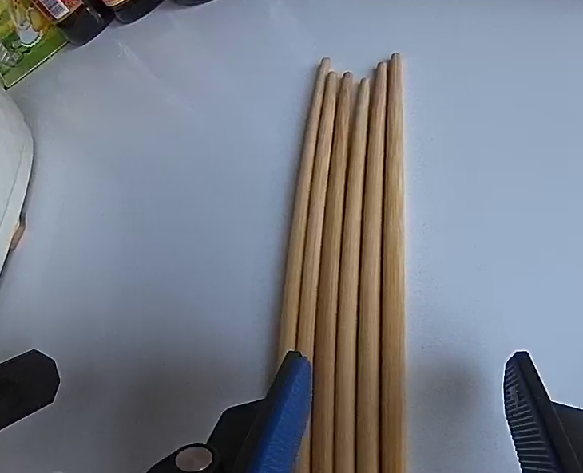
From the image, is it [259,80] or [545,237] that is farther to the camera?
[259,80]

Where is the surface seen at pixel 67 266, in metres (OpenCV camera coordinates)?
(-0.125, 0.015, 0.251)

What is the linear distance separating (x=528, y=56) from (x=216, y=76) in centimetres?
16.3

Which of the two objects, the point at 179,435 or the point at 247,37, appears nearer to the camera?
the point at 179,435

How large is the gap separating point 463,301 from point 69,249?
0.21 meters

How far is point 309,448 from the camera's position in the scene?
0.14 m

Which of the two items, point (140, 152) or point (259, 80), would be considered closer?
point (259, 80)

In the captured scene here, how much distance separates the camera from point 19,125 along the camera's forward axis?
317mm

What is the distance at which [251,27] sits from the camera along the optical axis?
27.2 cm

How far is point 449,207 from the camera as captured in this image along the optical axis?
158 mm

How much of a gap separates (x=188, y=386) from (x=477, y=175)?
5.11 inches

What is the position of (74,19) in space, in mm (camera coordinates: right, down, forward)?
(-205, -190, 381)

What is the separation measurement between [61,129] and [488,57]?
30.0 centimetres

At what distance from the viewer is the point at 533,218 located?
14.2cm

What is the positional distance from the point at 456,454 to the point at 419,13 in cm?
19.2

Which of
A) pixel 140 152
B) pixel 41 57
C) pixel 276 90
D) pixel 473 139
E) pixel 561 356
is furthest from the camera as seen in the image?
pixel 41 57

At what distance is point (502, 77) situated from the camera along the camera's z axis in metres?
0.17

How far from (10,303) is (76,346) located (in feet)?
0.29

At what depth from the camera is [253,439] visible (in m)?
0.09

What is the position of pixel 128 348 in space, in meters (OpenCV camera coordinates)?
(-0.072, 0.046, 0.200)

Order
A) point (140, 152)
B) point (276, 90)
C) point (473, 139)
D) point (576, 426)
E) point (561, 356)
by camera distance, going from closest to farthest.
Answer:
point (576, 426) → point (561, 356) → point (473, 139) → point (276, 90) → point (140, 152)

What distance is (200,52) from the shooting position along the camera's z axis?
0.28 meters

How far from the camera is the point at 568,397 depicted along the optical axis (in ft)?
0.37
